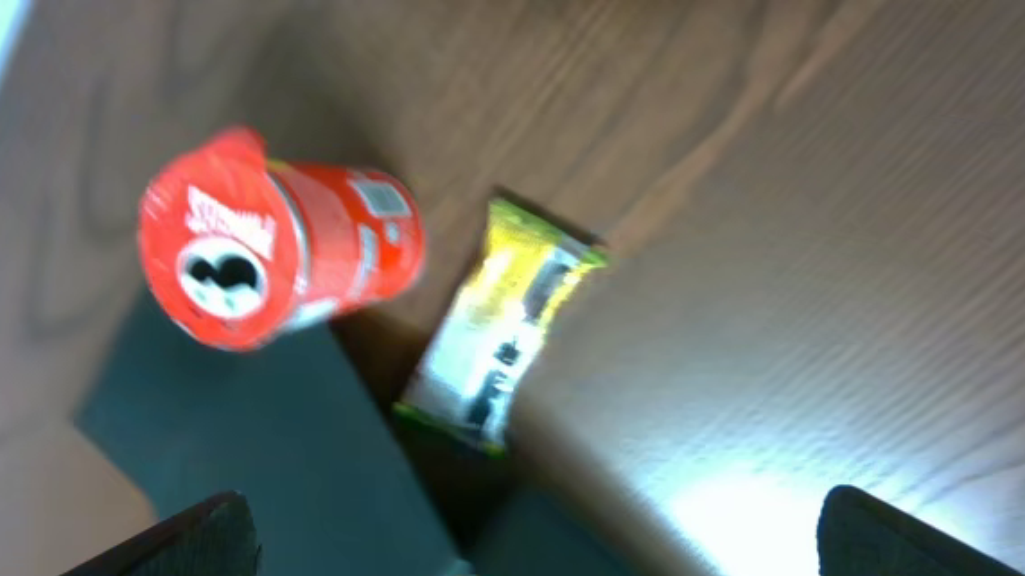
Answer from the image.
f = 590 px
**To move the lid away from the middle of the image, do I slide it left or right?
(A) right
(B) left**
(B) left

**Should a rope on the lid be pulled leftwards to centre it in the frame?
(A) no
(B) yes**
(A) no

